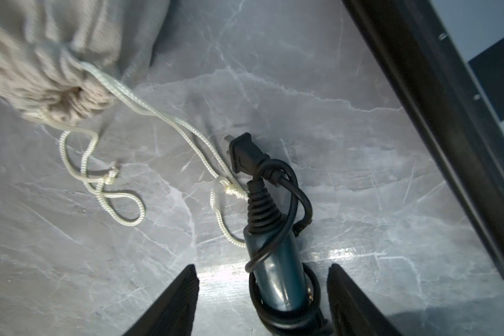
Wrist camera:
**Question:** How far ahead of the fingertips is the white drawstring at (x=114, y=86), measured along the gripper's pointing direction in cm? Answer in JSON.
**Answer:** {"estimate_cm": 3.7}

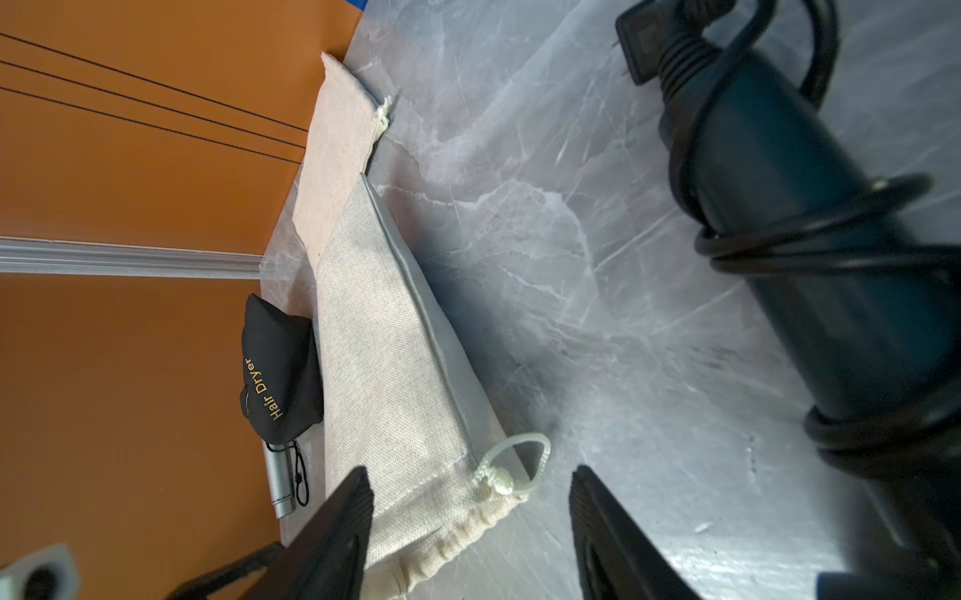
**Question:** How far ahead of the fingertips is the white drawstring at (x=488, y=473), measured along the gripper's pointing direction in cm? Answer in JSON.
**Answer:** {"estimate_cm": 3.8}

